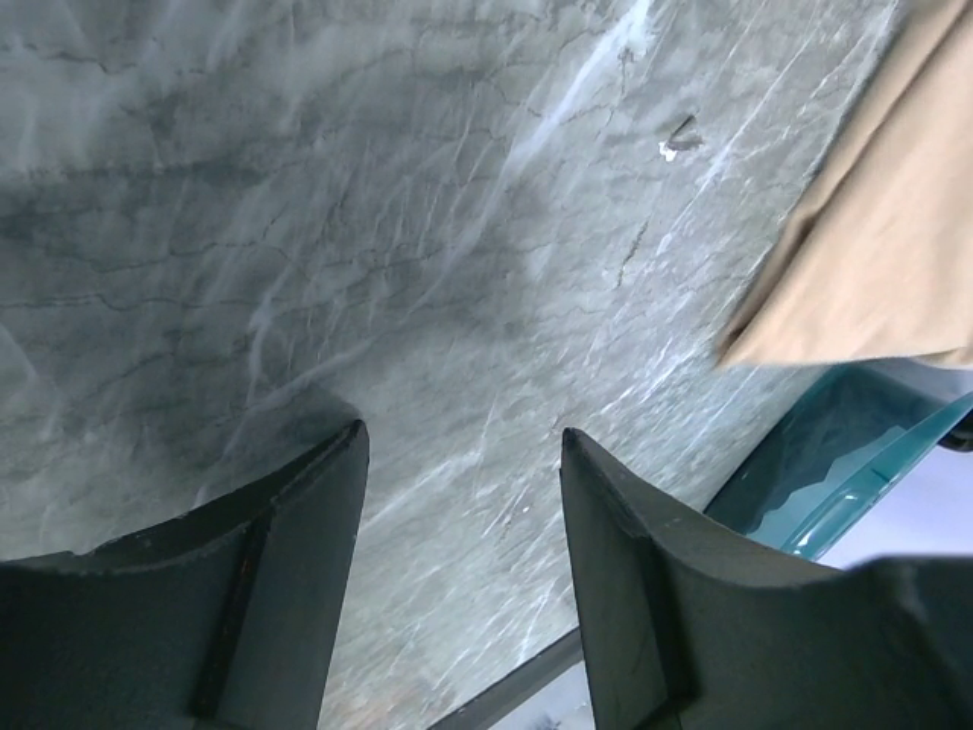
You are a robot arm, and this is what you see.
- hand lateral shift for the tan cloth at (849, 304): 6.4 in right
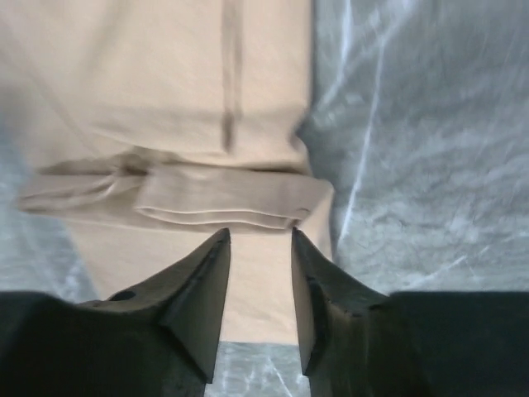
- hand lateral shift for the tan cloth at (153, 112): 2.9 in left
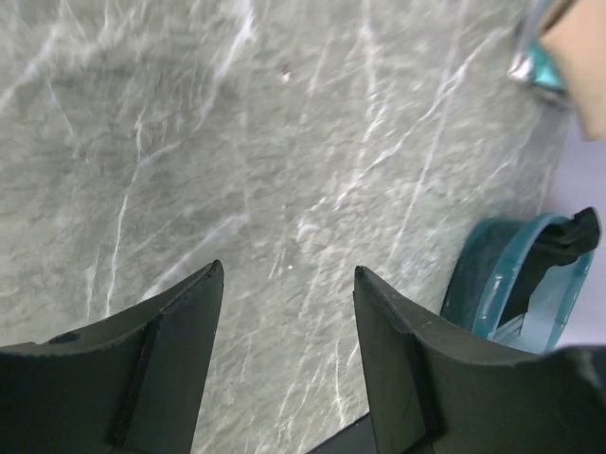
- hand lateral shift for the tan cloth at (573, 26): 11.4 in right
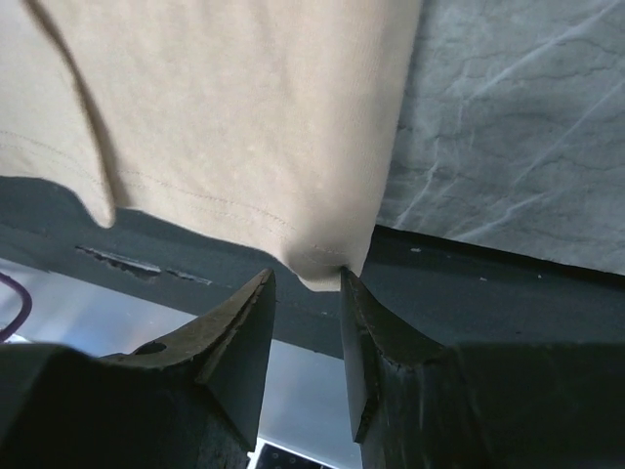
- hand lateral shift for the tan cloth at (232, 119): 0.9 in left
